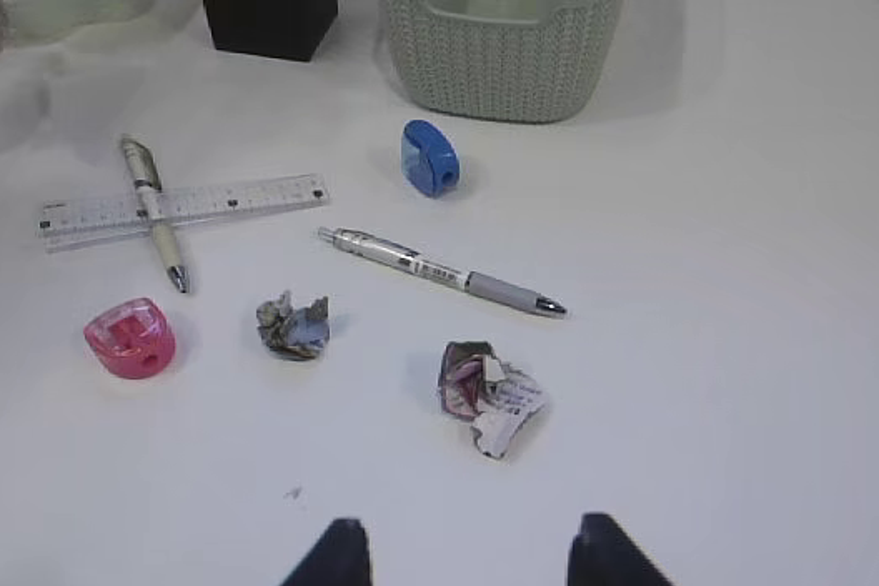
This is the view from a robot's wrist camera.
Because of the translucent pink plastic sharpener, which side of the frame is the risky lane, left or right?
left
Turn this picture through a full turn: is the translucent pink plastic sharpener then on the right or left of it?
left
